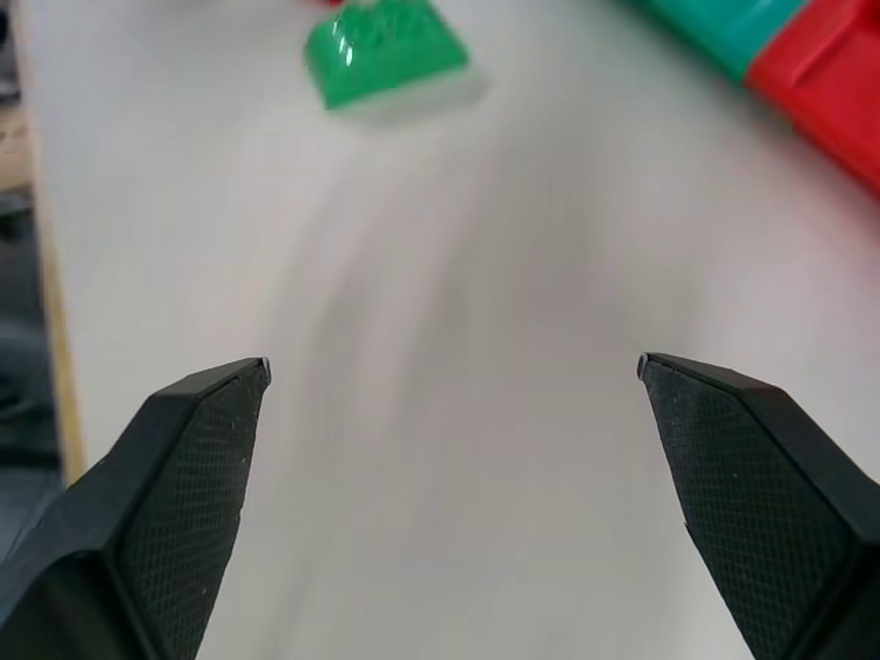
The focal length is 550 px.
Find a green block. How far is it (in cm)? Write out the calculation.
Pixel: (387, 44)
Endpoints: (309, 66), (445, 23)
Span in pixels = √((445 - 309)² + (66 - 23)²) = 143 px
Physical span ≈ 5.7 cm
Depth = focal length · physical span / span in pixels = 550 · 5.7 / 143 = 21.9 cm
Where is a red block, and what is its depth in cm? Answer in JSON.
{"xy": [817, 69], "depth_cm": 16.8}
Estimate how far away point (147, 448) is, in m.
0.064
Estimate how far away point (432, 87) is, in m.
0.232
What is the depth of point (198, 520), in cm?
7.0
